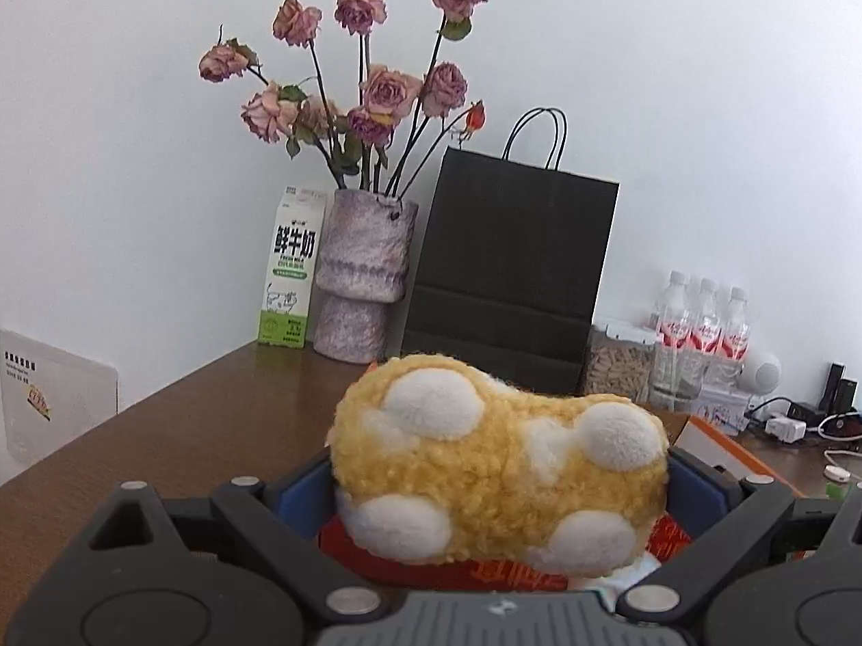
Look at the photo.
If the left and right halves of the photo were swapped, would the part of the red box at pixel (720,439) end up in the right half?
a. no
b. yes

a

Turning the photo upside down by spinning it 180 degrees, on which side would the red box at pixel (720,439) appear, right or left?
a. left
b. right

a

